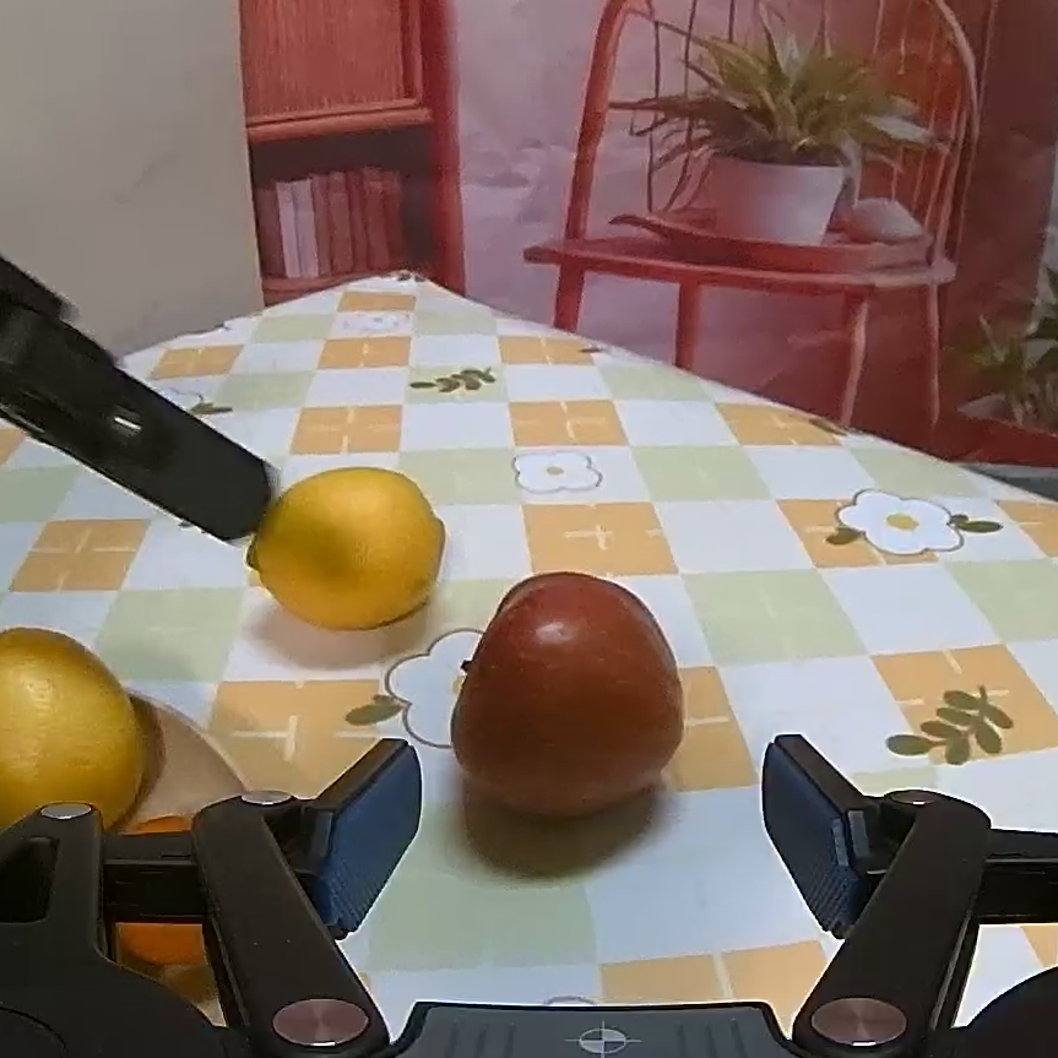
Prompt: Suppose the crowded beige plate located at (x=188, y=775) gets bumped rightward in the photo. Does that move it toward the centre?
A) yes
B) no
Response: A

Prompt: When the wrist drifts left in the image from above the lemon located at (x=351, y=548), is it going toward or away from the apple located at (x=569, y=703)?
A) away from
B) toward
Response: A

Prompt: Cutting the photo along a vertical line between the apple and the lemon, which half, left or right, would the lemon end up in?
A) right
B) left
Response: B

